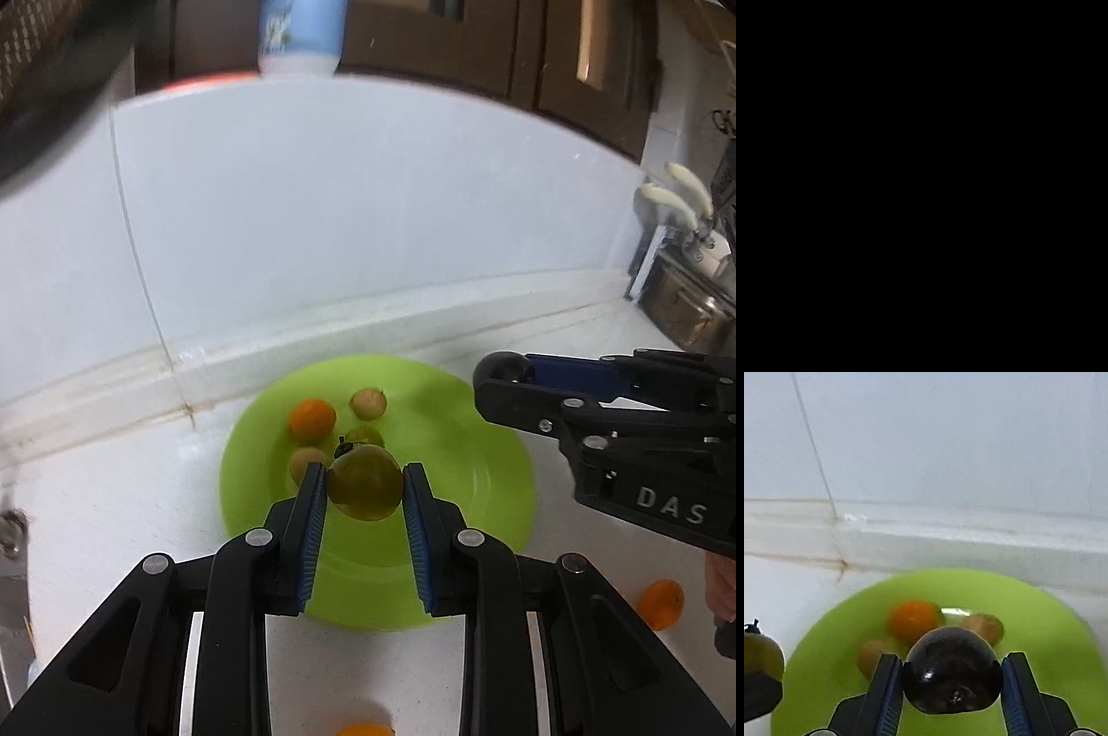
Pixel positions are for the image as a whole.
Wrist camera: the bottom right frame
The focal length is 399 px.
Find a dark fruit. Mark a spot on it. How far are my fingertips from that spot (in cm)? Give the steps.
Where the fingertips would meet: pixel (954, 667), depth ~ 12.9 cm
Dark fruit: pixel (954, 676), depth ~ 10.9 cm
Forward = object depth - fingertip depth = 10.9 - 12.9 = -2.0 cm
Right of the fingertips ~ 0.0 cm
Down from the fingertips ~ -0.3 cm
Straight-line distance = sqrt(forward**2 + right**2 + down**2) = sqrt((-2.0)**2 + 0.0**2 + (-0.3)**2) = 2.0 cm
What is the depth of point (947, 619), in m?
0.292
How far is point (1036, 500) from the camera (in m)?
0.283
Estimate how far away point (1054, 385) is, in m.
0.221
